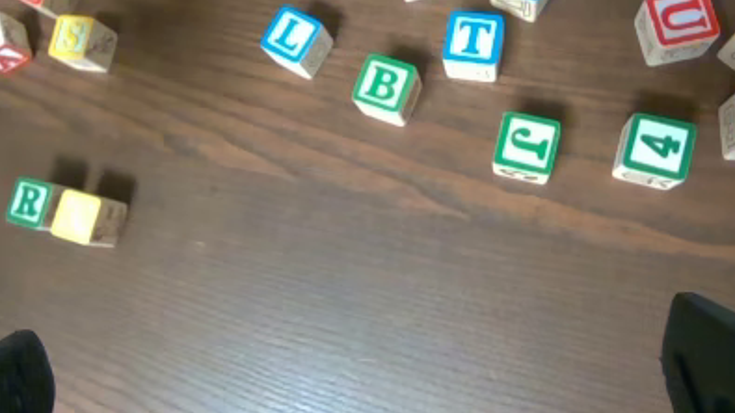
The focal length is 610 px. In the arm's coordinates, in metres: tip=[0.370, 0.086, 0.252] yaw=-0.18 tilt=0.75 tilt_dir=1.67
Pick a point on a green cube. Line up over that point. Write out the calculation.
Green cube: at (654, 153)
Going straight down, the gripper lands at: (451, 331)
Gap right in the picture ~ 0.106 m
Gap up in the picture ~ 0.086 m
Picture right, in the arm's axes = (cos(yaw), sin(yaw)) = (cos(-0.18), sin(-0.18)) = (0.984, -0.179)
Picture up, in the arm's axes = (-sin(yaw), cos(yaw)) = (0.179, 0.984)
Move = gap right * picture right + gap up * picture up = 0.106 * (0.984, -0.179) + 0.086 * (0.179, 0.984) = (0.120, 0.066) m
Goal = tip + move = (0.370, 0.086) + (0.120, 0.066) = (0.490, 0.152) m
Length of the move = sqrt(0.120**2 + 0.066**2) = 0.137 m
Lined up before the move (within 0.02 m)? 0.137 >= 0.02, so no
